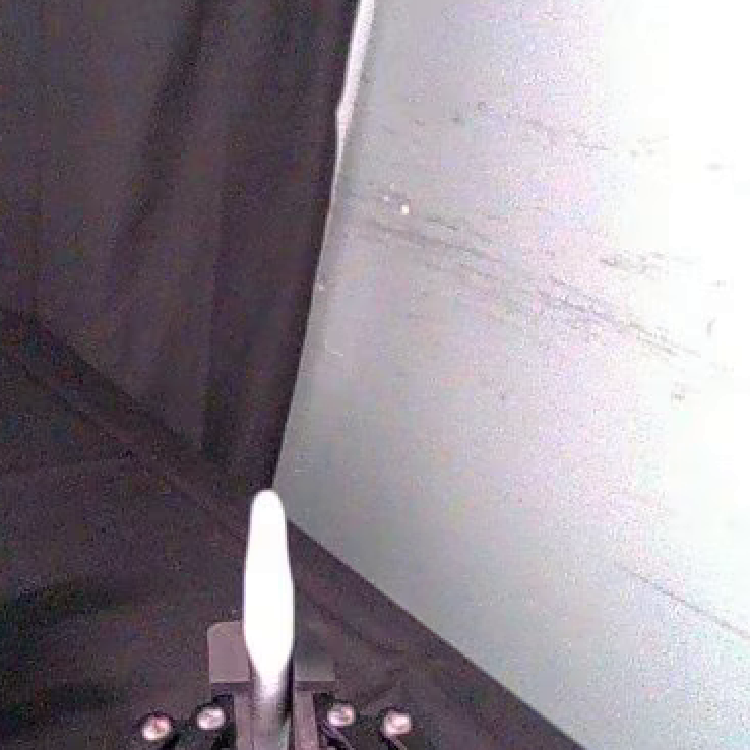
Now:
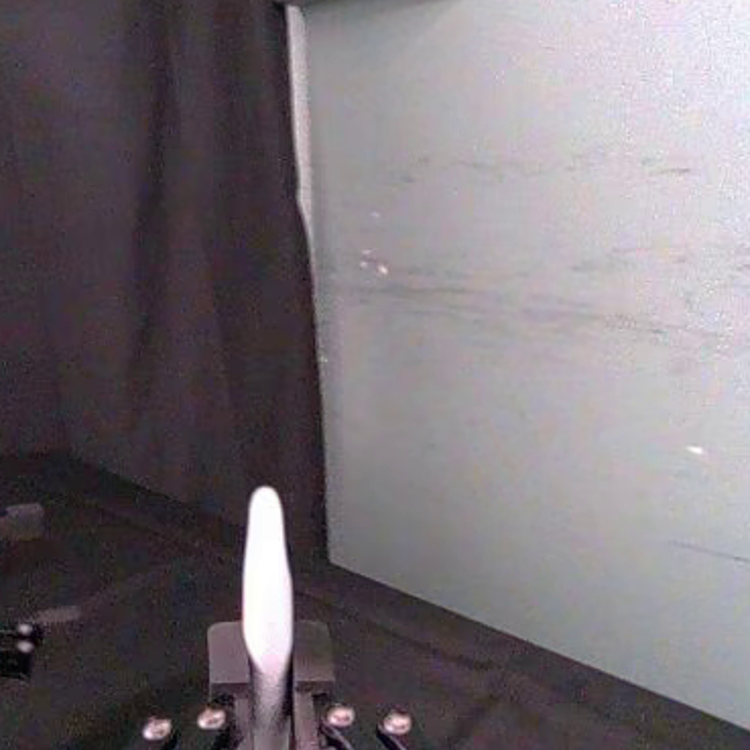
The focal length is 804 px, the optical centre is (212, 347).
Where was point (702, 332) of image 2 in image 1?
[715, 363]
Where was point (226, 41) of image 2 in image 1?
out of view
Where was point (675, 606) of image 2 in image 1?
[597, 623]
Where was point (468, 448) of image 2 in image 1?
[439, 415]
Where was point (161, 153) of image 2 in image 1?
[203, 23]
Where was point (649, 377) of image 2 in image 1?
[645, 393]
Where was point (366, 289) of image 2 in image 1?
[382, 226]
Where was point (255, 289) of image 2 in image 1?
[266, 196]
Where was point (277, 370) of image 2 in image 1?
[267, 286]
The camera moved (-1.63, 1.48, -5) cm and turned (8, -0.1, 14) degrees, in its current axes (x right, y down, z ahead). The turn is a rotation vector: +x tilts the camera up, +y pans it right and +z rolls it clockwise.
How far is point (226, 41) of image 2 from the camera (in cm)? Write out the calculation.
Same point in image 1: out of view, so can't triangulate
Depth by eye ≈ 88.4 cm
